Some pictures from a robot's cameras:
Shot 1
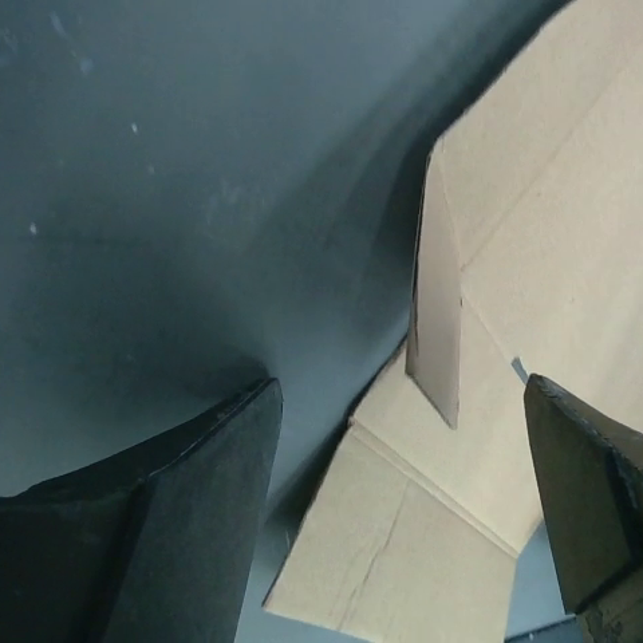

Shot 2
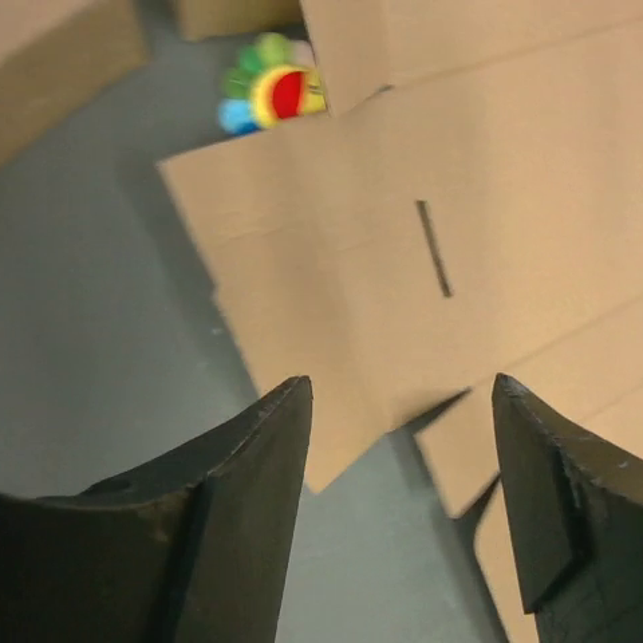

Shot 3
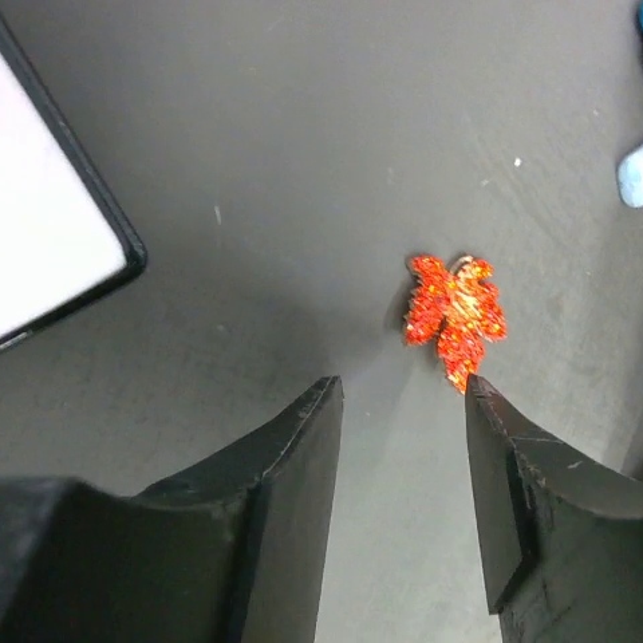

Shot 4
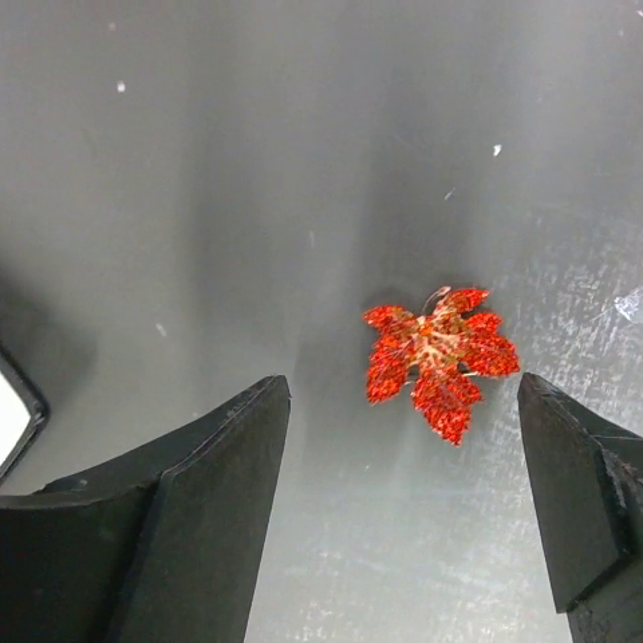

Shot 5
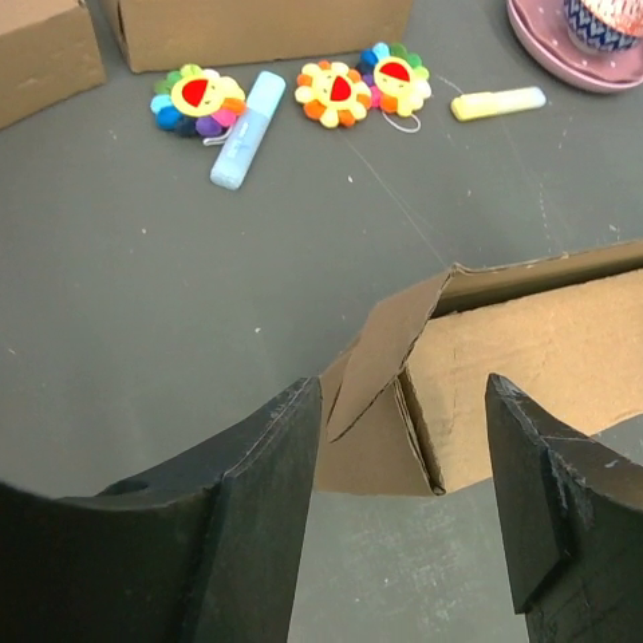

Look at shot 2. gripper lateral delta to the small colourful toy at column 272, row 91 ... left 64 mm
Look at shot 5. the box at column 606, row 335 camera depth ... 219 mm
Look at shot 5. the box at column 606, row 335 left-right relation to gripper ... right
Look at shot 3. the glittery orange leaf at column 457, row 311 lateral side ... right
